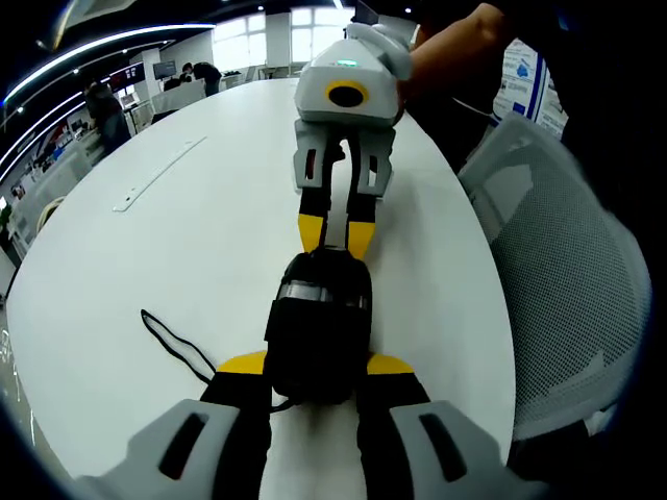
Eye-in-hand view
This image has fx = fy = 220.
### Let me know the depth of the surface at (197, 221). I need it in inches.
Somewhere near 9.6in.

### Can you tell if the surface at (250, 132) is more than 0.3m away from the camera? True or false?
True.

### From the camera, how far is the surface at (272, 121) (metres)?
Maybe 0.498m.

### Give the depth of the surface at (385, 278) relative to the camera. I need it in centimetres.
Close to 20.2cm.

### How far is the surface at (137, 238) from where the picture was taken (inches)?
8.8in from the camera.

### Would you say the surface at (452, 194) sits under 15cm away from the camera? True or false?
False.

